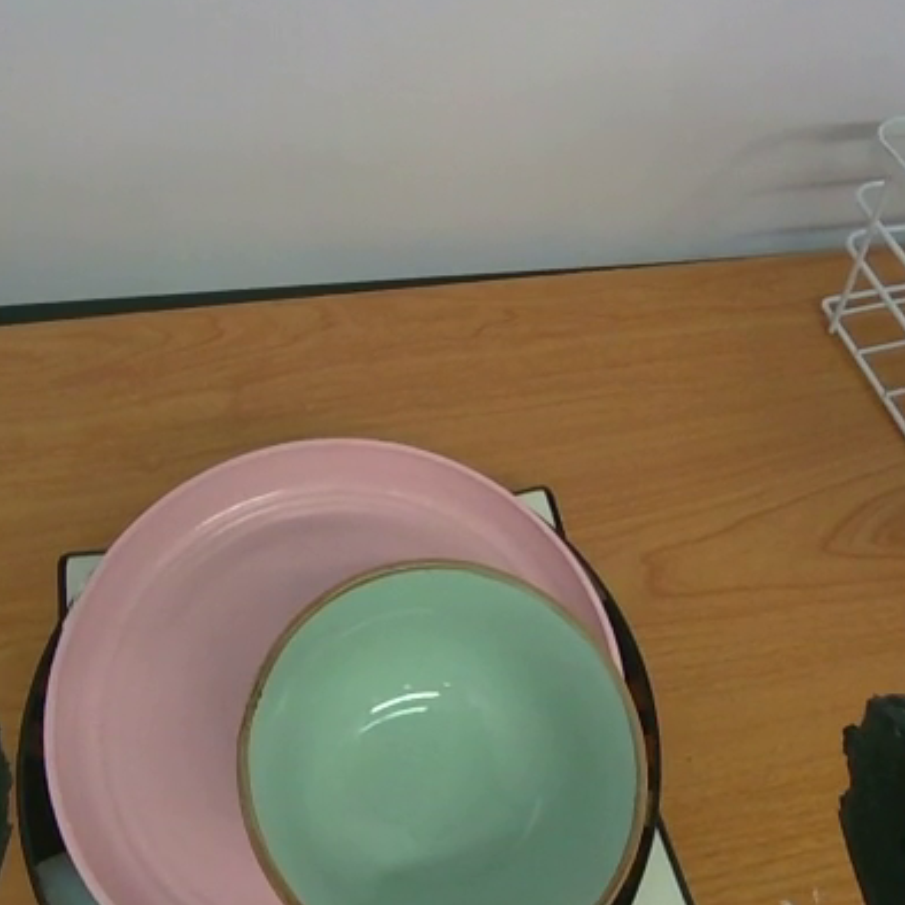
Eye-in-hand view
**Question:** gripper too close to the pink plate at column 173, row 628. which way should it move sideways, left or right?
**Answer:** right

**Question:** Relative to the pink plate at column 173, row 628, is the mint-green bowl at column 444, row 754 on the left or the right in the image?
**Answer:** right

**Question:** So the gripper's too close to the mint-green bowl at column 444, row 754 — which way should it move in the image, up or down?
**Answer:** up

